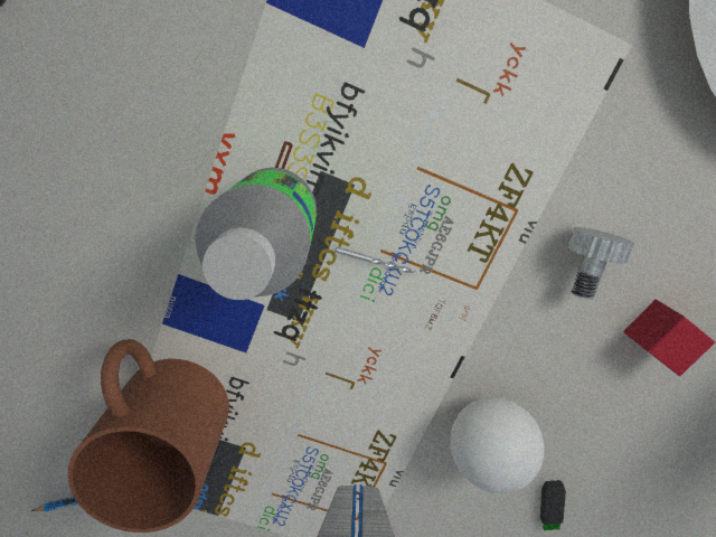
Checking: how far is the bolt @ 596,257 from my camera right now, in inches? -> 12.5 in.
If I'm looking through this camera, how far away is the bottle @ 256,234, in inches? -> 8.7 in.
Is the plug @ 553,505 further back in the scene than the cube @ 669,337? Yes or no? -> Yes.
Is the surface at 408,389 less than 20 in away from where the picture was taken? Yes or no? -> Yes.
Say the depth of the surface at 101,199. In inches, please. -> 13.0 in.
